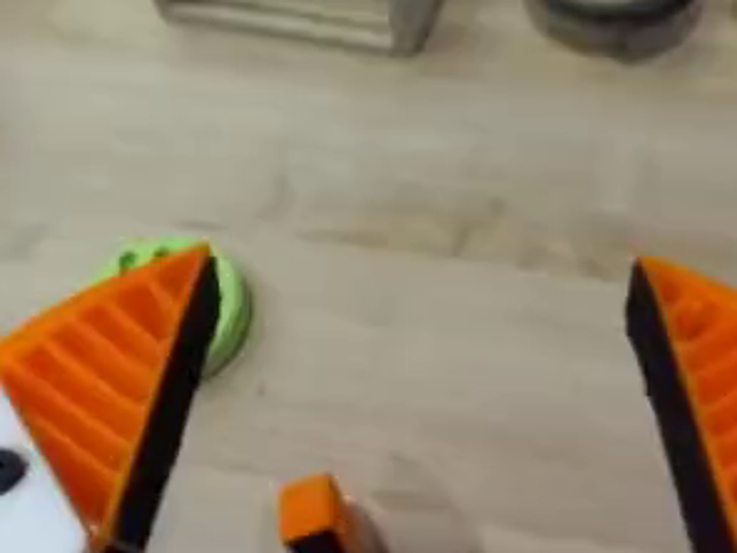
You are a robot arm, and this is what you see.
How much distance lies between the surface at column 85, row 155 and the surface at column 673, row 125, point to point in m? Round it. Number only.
0.35

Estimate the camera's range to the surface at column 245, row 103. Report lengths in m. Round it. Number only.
0.57

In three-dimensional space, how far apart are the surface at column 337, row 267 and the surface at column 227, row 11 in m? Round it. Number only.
0.22

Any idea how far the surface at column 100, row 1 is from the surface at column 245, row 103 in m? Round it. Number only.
0.16

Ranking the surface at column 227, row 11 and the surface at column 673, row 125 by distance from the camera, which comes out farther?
surface at column 227, row 11

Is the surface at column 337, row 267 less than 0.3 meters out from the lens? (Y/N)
N.

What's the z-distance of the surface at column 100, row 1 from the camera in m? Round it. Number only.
0.65

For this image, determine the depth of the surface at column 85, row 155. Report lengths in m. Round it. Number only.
0.57

